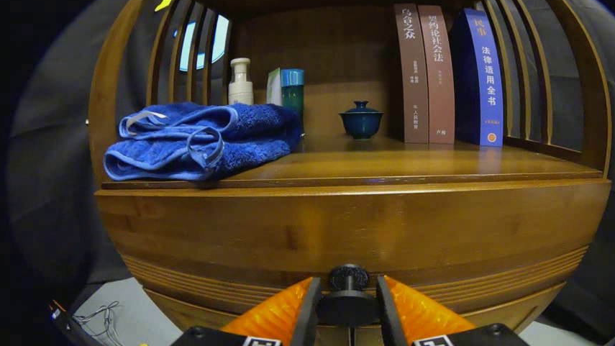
Between point 444,197 and point 179,218, which is at greater depth?
Answer:
point 179,218
Determine the distance from point 444,197 to point 484,279. Give it in cm. A rough figure will do. Digits only.
Answer:
9
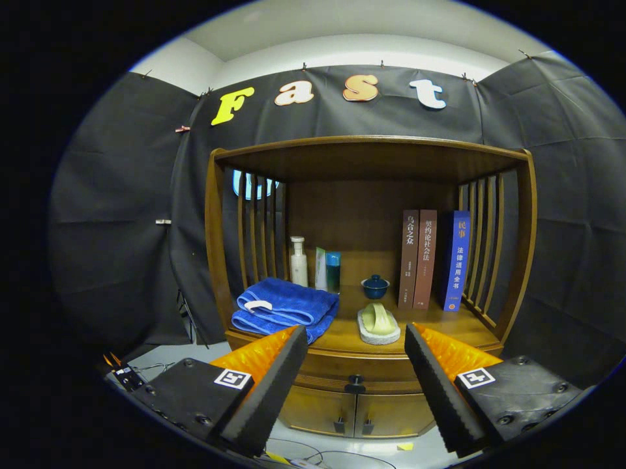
Between point 360,167 and point 437,98, which is at greater depth?
Answer:
point 437,98
Determine the distance from point 467,337 to point 360,167. Give it in cm. A rough figure will do. Digits only.
Answer:
46
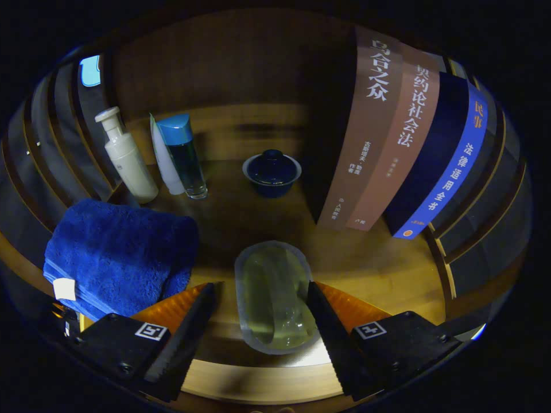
Between point 136,299 and point 270,129, which is at greater depth?
Answer:
point 270,129
Determine the distance from point 270,129 to point 139,288. Give it in cm. A rough figure will do. Digits only.
Answer:
30
